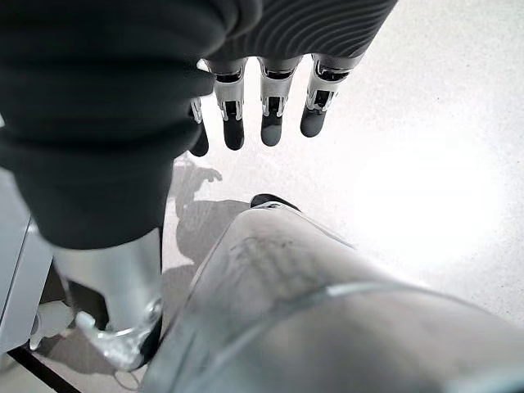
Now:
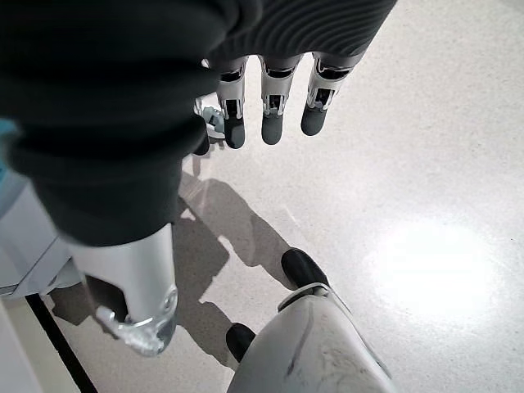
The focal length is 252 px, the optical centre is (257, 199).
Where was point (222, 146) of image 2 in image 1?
hidden
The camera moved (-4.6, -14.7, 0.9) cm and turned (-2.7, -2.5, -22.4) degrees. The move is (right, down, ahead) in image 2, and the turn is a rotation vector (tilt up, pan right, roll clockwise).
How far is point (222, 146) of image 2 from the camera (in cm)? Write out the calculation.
Match in image 1: hidden, so can't triangulate
Depth ~ 64.2 cm
